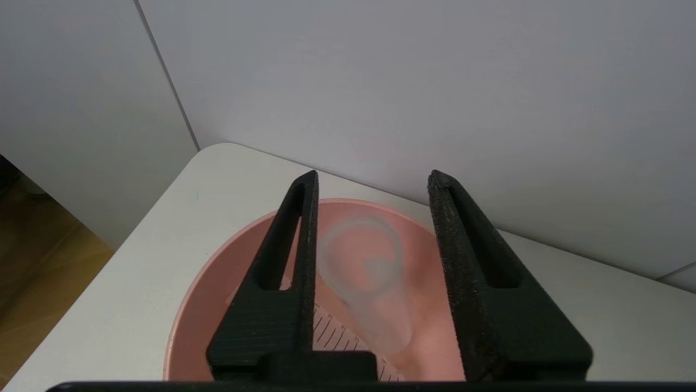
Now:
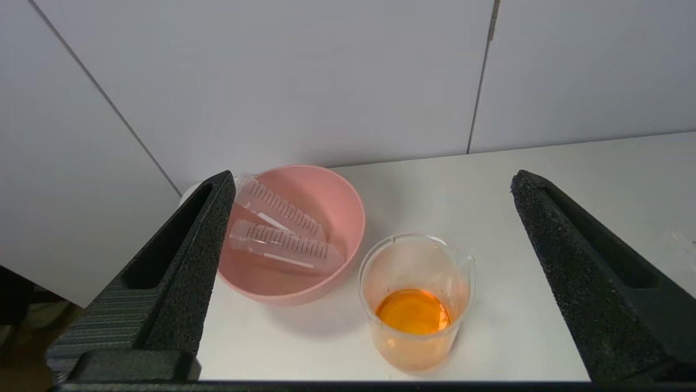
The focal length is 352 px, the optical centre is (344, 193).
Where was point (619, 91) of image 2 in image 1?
out of view
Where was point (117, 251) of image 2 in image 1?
[108, 174]
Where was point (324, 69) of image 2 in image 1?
[541, 54]
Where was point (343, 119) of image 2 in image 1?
[504, 152]
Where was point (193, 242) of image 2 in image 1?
on the gripper
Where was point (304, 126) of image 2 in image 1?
[430, 135]
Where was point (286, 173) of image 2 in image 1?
[372, 213]
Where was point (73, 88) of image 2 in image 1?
out of view
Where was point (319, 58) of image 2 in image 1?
[548, 27]
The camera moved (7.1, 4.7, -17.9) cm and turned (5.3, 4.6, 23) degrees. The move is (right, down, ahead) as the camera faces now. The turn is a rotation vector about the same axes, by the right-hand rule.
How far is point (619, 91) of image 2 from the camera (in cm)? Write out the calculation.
Match in image 1: out of view, so can't triangulate
Depth by eye ≈ 38.9 cm
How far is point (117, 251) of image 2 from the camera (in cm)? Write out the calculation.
Match in image 1: (108, 174)
Lens distortion: small
With the camera's turn undone = (108, 174) rotated by (-5.3, -4.6, -23) degrees = (81, 312)
Parallax in y = 312 − 251 = 61 px
Pixels from centre = 312 − 193 = 119 px
Depth = (focal length × move down − pixels from centre × move ahead) / parallax = (352 × 4.7 − 119 × (-17.9)) / 61 = (1654.4 − (-2130.1)) / 61 = 3784.5 / 61 = 62.0 cm
